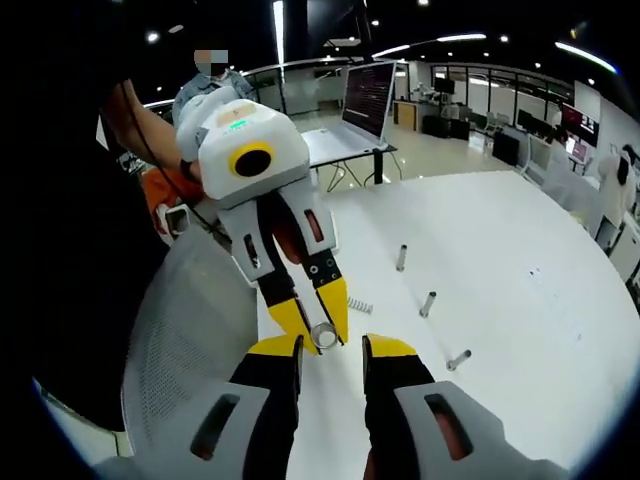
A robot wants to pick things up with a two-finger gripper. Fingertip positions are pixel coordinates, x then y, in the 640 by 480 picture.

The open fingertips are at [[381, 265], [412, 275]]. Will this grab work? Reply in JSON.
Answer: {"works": false, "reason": "misses"}

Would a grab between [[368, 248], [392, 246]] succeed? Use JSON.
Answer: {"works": false, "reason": "misses"}

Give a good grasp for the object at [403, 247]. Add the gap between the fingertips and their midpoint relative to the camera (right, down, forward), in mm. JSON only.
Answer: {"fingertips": [[387, 255], [416, 264]], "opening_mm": 57, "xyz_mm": [132, 27, 365]}

